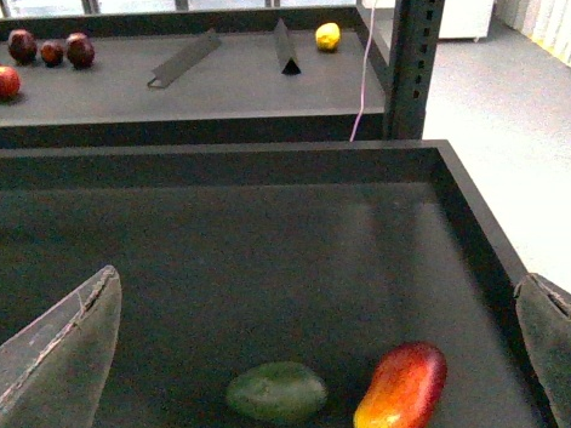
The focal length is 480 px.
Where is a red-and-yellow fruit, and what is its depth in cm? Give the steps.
Pixel: (401, 393)
Edges: (371, 380), (433, 409)
Apparent span = sqrt((433 - 371)**2 + (409 - 380)**2) = 68 px
True span ~ 6.2 cm
Depth = focal length * true span / apparent span = 480 * 6.2 / 68 = 43.8 cm
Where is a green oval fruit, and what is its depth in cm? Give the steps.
Pixel: (277, 393)
Edges: (226, 393), (327, 393)
Apparent span = 327 - 226 = 101 px
True span ~ 10.2 cm
Depth = focal length * true span / apparent span = 480 * 10.2 / 101 = 48.5 cm
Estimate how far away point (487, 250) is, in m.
0.622
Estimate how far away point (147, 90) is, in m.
1.157
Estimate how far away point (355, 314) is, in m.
0.596
